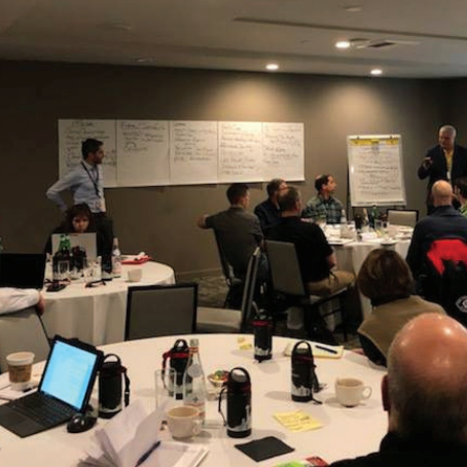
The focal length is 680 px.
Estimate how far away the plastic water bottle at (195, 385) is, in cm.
227.1
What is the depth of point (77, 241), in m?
4.672
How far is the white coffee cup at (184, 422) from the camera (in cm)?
201.0
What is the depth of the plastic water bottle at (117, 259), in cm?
475.0
